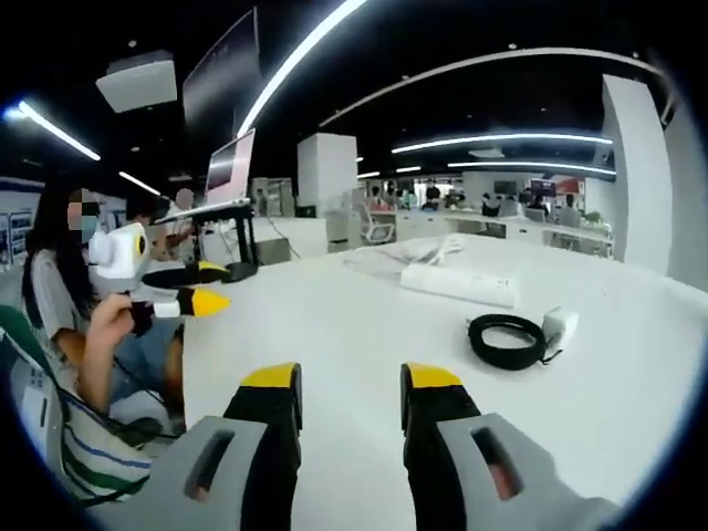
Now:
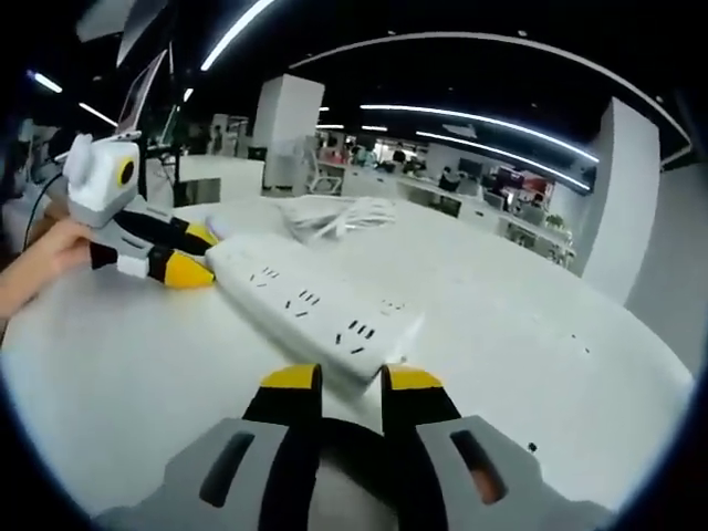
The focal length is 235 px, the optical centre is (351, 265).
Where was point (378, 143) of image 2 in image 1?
[416, 183]
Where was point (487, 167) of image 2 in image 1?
[520, 183]
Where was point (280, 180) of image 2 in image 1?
[334, 235]
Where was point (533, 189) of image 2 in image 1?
[566, 192]
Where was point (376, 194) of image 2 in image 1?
[430, 233]
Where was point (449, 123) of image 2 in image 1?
[475, 148]
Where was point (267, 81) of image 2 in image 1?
[301, 141]
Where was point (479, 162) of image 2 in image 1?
[512, 179]
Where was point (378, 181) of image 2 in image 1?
[429, 221]
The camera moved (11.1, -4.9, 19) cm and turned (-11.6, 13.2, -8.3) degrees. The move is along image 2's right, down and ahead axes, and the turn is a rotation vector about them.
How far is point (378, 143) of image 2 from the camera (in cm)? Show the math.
Same point in image 1: (416, 183)
Lens distortion: too large to triangulate
Depth ≈ 468.0 cm
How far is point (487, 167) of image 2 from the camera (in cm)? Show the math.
Same point in image 1: (520, 183)
Lens distortion: too large to triangulate
Depth ≈ 387.7 cm
